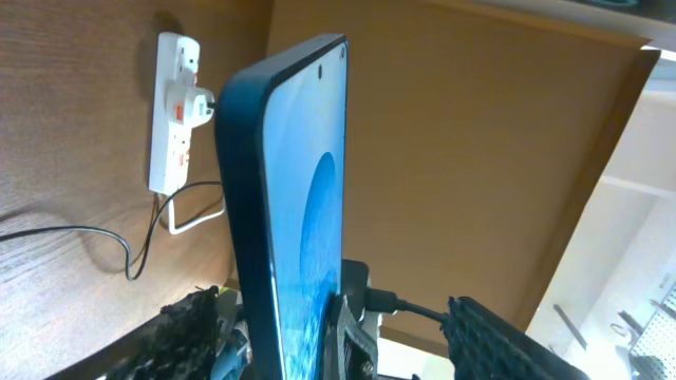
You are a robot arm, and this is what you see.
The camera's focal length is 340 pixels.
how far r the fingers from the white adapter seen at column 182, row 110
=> 390 millimeters.
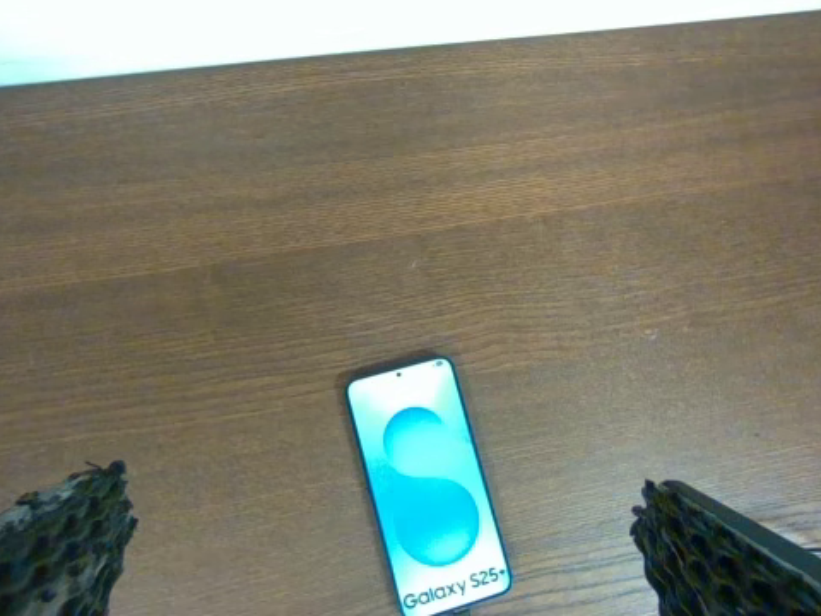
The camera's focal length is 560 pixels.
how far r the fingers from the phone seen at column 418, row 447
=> 277 millimeters.
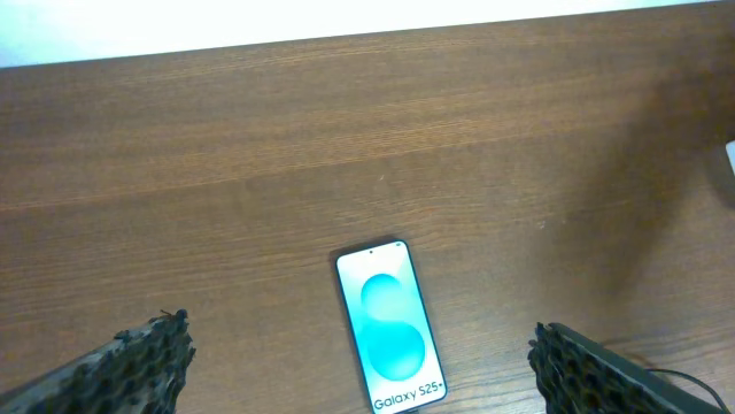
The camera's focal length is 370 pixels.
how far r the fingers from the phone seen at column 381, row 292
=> 277 millimeters.
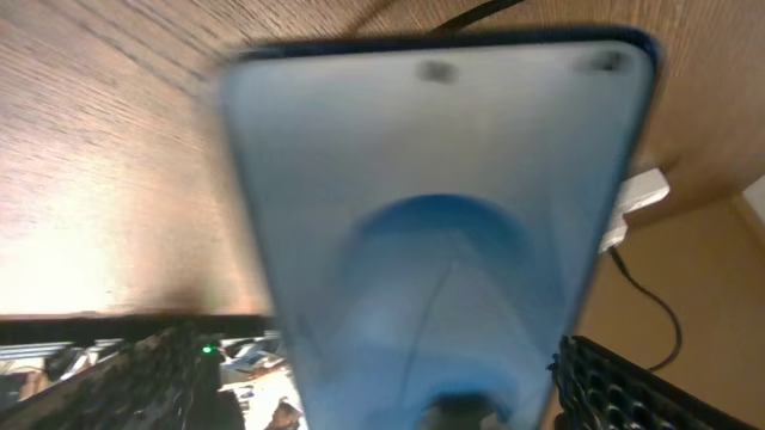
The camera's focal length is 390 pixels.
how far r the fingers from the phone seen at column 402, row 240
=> 36 millimeters.
